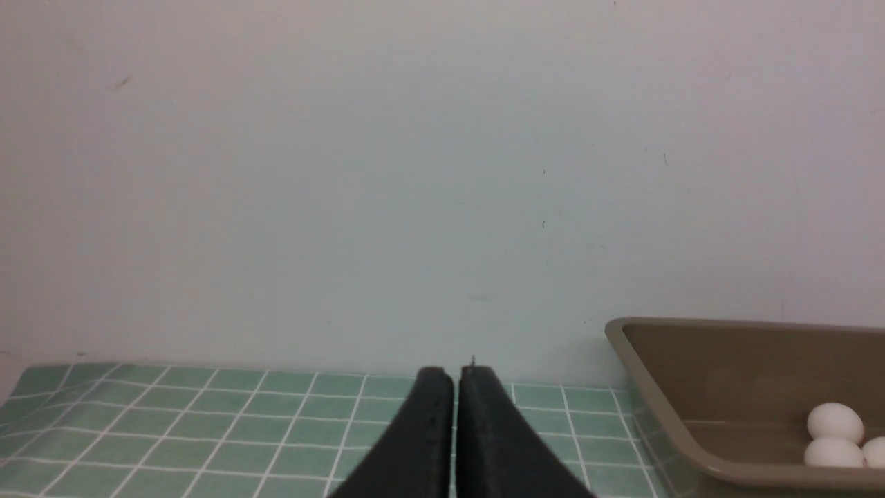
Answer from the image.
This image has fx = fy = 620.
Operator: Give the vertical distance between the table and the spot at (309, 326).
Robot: 1.5 in
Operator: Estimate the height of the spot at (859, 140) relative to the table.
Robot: 9.7 in
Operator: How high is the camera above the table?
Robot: 11.2 in
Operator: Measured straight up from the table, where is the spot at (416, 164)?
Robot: 7.7 in
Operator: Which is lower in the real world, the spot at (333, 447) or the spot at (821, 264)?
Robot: the spot at (333, 447)
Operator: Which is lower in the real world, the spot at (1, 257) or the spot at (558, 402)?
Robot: the spot at (558, 402)
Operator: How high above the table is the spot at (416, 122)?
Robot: 9.1 in
